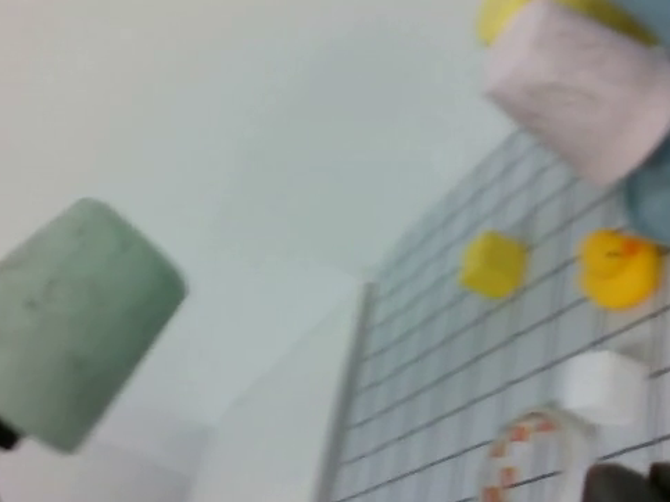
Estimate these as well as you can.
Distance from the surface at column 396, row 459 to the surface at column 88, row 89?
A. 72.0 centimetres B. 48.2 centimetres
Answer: B
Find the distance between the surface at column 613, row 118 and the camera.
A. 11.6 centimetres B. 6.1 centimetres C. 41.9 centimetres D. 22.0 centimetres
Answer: C
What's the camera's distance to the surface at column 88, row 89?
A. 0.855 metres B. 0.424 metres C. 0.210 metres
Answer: A
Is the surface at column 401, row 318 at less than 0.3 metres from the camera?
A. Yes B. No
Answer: B
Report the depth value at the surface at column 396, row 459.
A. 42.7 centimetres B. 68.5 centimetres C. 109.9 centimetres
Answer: B
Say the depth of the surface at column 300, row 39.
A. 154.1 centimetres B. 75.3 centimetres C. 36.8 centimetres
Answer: B
